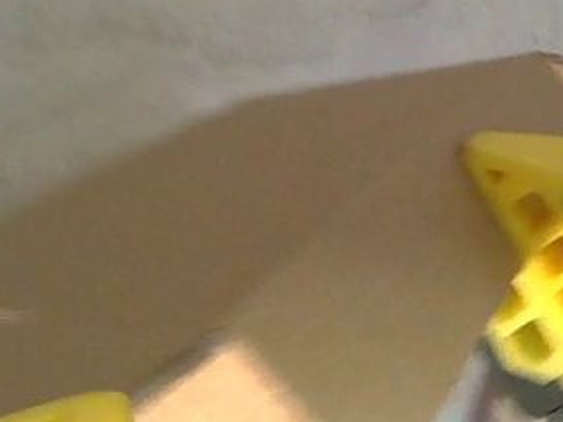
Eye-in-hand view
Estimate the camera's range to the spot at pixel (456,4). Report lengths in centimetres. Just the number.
53.4
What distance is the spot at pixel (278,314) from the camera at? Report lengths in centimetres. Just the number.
13.8
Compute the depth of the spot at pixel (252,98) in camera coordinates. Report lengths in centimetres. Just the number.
43.5
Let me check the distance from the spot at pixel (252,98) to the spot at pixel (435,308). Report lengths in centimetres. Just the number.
28.9
